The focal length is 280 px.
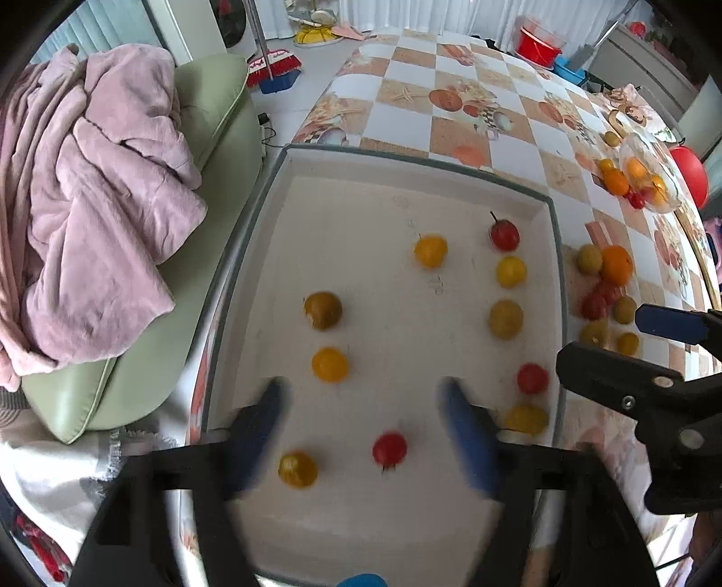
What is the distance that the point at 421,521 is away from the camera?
0.141 meters

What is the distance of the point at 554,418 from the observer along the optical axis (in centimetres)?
13.5

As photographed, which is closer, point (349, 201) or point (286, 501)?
point (286, 501)

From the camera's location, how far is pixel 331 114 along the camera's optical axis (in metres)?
0.232

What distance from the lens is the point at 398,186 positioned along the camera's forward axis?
200mm

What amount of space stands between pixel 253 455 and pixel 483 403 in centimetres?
14.4

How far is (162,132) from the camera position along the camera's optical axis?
261 millimetres

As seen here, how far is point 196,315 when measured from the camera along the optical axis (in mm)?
618

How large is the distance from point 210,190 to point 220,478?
664 mm

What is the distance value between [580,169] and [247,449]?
392mm

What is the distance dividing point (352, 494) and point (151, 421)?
829 mm

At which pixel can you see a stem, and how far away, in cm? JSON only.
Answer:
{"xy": [493, 216], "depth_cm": 18.6}

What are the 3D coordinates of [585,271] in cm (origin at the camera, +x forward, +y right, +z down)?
(18.3, 19.1, -3.2)

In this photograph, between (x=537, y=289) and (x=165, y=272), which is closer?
(x=537, y=289)

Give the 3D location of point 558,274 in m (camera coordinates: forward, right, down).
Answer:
(0.158, 0.135, -0.023)

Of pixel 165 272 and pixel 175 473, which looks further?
pixel 165 272

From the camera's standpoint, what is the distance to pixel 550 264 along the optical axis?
16.9 cm

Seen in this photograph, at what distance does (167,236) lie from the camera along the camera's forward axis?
359 millimetres

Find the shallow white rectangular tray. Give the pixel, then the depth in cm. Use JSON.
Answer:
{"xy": [553, 253], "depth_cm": 16.6}
